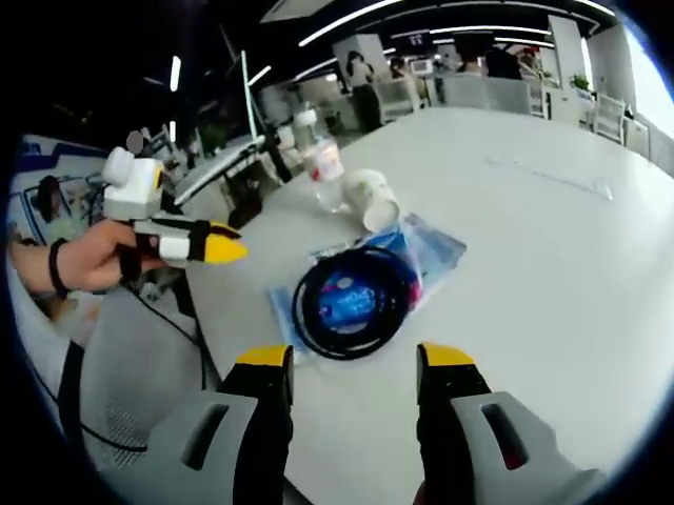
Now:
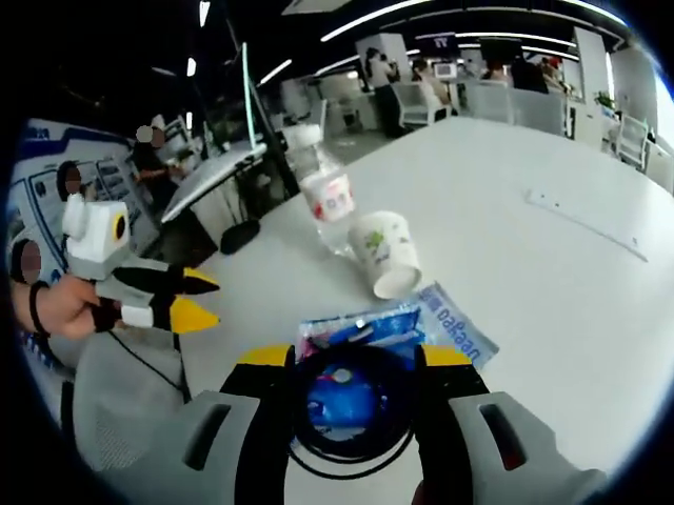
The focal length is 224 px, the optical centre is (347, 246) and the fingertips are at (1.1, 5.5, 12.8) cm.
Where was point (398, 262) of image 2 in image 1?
[379, 197]
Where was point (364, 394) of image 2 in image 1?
[366, 295]
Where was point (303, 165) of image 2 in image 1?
[302, 140]
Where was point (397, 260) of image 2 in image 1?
[379, 196]
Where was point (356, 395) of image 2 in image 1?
[359, 297]
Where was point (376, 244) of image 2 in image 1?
[362, 189]
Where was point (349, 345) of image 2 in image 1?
[350, 252]
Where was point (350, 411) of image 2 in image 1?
[355, 311]
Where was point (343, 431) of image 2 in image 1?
[351, 329]
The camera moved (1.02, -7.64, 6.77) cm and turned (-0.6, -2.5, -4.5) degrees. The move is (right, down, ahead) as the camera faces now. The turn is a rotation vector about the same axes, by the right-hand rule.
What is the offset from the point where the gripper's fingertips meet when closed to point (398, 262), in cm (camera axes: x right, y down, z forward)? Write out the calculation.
Same point in image 1: (379, 197)
Lens distortion: small
With the camera's turn undone = (379, 197) rotated by (0.6, 2.5, 4.5) degrees = (393, 197)
Shift in y = 197 − 262 = -65 px
Pixels from centre = 197 − 246 = -49 px
Depth = (focal length × move down − pixels from centre × move ahead) ÷ shift = (224 × (-7.64) − (-49) × 6.77) ÷ (-65) = (-1711.36 − (-331.73)) ÷ (-65) = -1379.63 ÷ (-65) = 21.2 cm
Right of the camera = (x − centre x) × depth ÷ focal length = (398 − 347) × 21.2 ÷ 224 = 4.8 cm
Down from the camera = (y − centre y) × depth ÷ focal length = (262 − 246) × 21.2 ÷ 224 = 1.5 cm
From the fingertips = (right, down, depth) − fingertips = (4.8, 1.5, 21.2) − (1.1, 5.5, 12.8) = (3.7, -4.0, 8.4) cm
Between the fingers? no
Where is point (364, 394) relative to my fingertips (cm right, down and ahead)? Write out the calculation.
Same point in image 1: (366, 295)
Lens distortion: too large to triangulate
Estimated depth ≈ 15.4 cm
Right of the camera ≈ 1.4 cm
Down from the camera ≈ 12.1 cm
From the fingertips = (right, down, depth) − fingertips = (1.4, 12.1, 15.4) − (1.1, 5.5, 12.8) = (0.3, 6.6, 2.6) cm
Between the fingers? no
